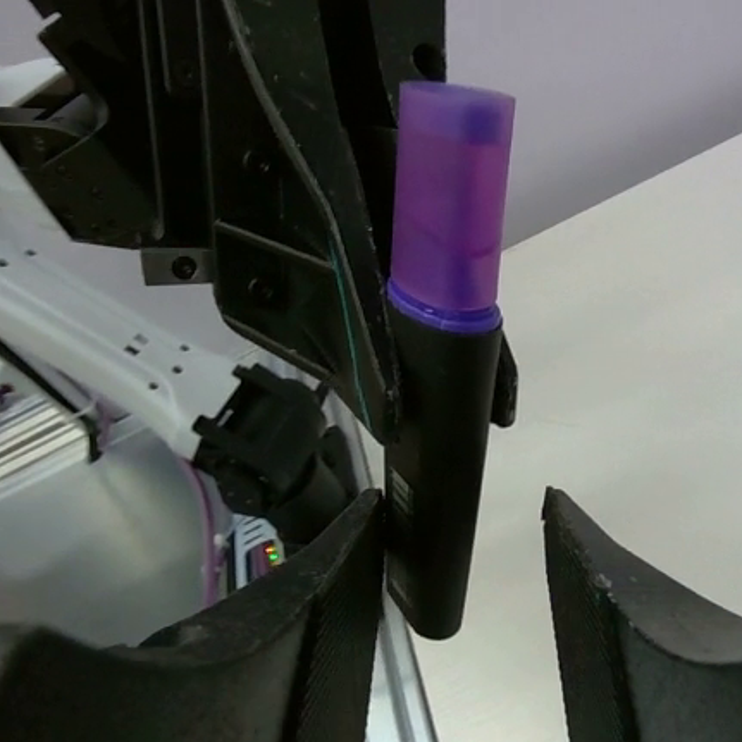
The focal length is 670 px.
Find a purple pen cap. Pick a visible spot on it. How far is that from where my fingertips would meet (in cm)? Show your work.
Where the fingertips would meet: pixel (462, 509), depth ≈ 14.9 cm
Purple pen cap: pixel (453, 128), depth ≈ 9.4 cm
Ahead = object depth − fingertip depth = 9.4 − 14.9 = -5.5 cm
Right of the fingertips ≈ -0.1 cm
Down from the fingertips ≈ -6.1 cm
Distance = √(ahead² + right² + down²) = √((-5.5)² + (-0.1)² + (-6.1)²) = 8.2 cm
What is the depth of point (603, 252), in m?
0.672
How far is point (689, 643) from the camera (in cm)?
7.1
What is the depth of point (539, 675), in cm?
41.3
